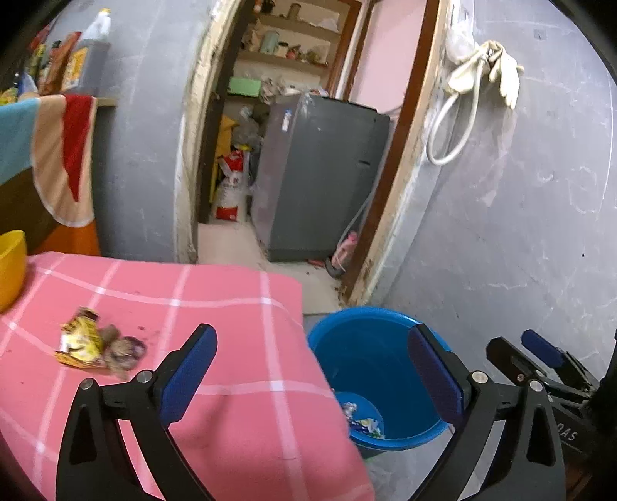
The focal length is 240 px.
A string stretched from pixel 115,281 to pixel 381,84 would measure 153.0 centimeters.
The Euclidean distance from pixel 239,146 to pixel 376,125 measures 91.3 centimeters.
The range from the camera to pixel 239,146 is 141.5 centimeters.
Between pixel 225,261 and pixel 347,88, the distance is 150.4 centimeters.
